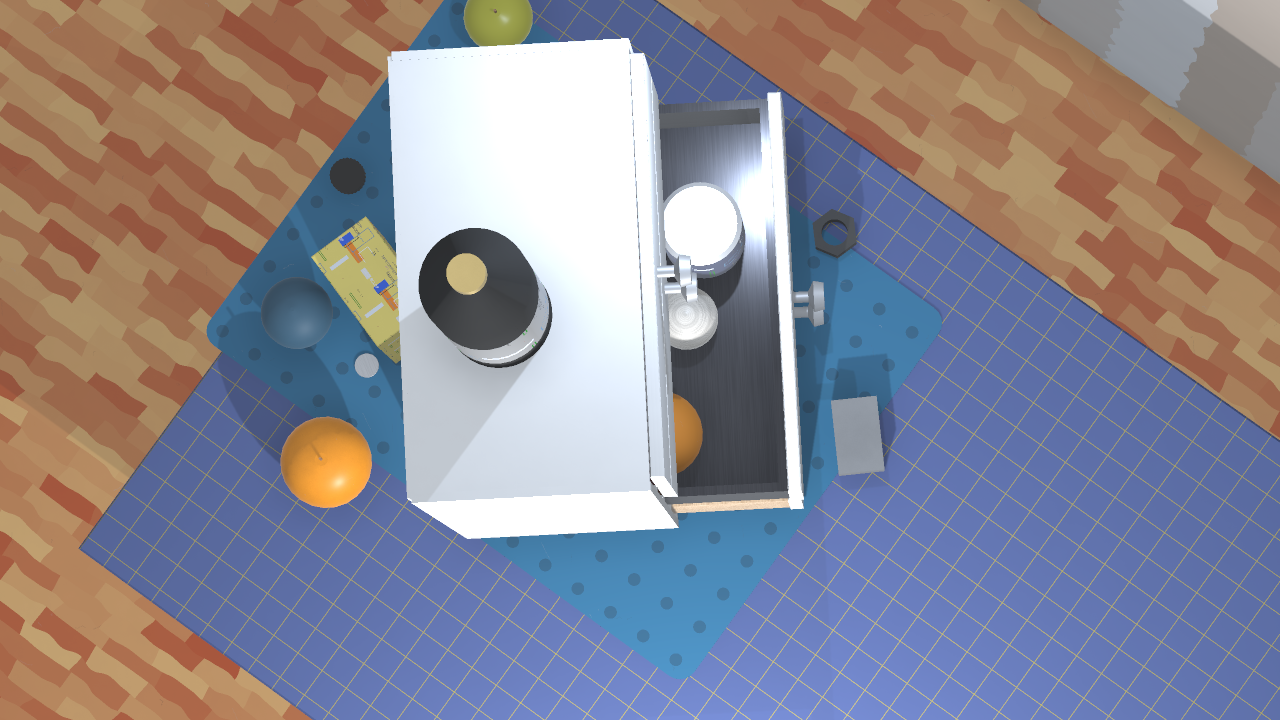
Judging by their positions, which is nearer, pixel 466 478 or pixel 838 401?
pixel 466 478

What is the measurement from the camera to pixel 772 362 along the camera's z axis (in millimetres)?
4342

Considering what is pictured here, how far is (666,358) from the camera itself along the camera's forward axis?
412.3 cm

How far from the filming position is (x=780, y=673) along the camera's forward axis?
4456 millimetres

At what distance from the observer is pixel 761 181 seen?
435.8 centimetres

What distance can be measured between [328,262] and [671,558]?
43.0 centimetres

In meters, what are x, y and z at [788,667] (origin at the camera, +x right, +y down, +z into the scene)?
(0.137, 0.284, 4.457)

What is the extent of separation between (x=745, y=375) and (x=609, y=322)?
397 millimetres

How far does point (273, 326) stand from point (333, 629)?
288mm

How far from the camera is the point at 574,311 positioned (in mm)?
3969

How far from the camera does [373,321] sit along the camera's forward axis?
4338 millimetres

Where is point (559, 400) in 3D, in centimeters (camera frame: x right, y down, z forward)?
(-6.6, 3.3, 396.3)

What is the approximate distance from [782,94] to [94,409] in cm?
111.5

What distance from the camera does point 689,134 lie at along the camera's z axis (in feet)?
14.322

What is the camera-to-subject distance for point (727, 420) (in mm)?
4339

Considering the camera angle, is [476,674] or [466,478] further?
[476,674]

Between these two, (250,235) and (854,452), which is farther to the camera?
(250,235)

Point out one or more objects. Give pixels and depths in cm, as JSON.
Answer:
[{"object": "ball", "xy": [691, 320], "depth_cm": 429.3}, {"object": "box", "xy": [366, 282], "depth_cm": 434.2}]
